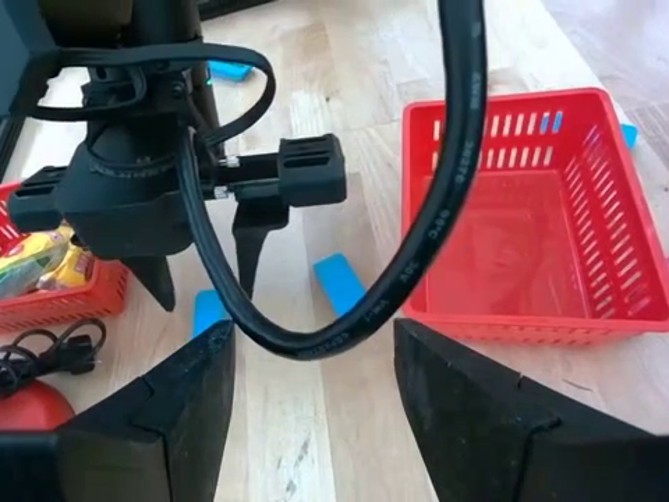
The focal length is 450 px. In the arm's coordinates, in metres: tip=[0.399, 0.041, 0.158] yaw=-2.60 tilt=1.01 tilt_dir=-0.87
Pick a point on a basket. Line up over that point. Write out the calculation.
Basket: at (549, 271)
Going straight down, the gripper lands at: (368, 473)
Gap right in the image: about 0.122 m
Gap up in the image: about 0.103 m
Image right, in the arm's axes = (cos(yaw), sin(yaw)) = (cos(-2.60), sin(-2.60)) = (-0.857, -0.516)
Image up, in the arm's axes = (-sin(yaw), cos(yaw)) = (0.516, -0.857)
Move = gap right * image right + gap up * image up = 0.122 * (-0.857, -0.516) + 0.103 * (0.516, -0.857) = (-0.051, -0.151) m
Target = tip + move = (0.399, 0.041) + (-0.051, -0.151) = (0.348, -0.110) m
Distance to move = sqrt((-0.051)^2 + (-0.151)^2) = 0.159 m
Already lined up (within 0.02 m)? 0.159 >= 0.02, so no
